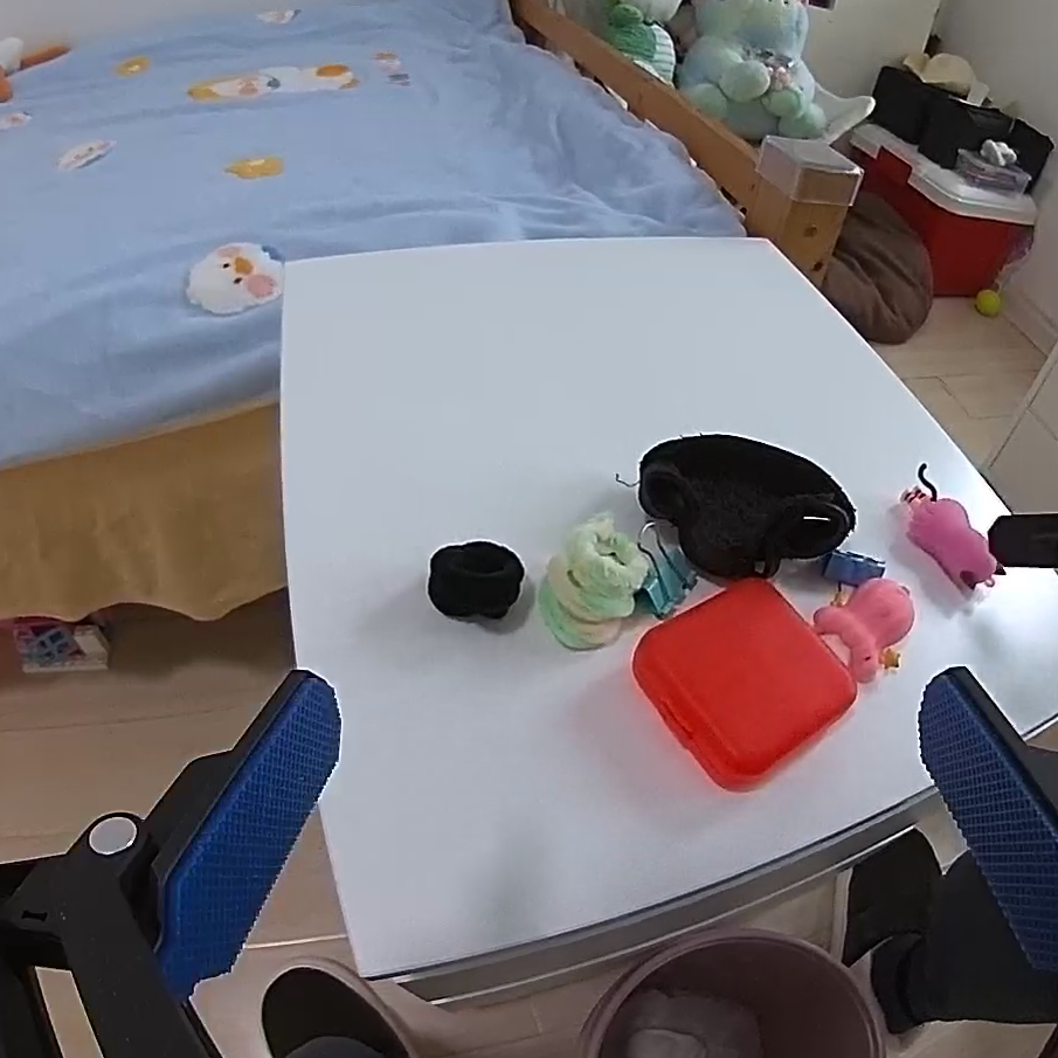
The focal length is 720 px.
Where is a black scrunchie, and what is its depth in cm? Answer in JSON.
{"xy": [477, 583], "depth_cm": 24.1}
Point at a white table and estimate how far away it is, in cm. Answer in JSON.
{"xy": [530, 382], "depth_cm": 35.1}
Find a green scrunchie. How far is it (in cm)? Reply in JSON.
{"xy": [590, 587], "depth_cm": 24.7}
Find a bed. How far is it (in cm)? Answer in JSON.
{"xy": [39, 219], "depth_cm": 53.5}
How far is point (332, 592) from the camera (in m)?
0.250
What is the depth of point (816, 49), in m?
1.417
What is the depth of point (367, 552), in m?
0.265
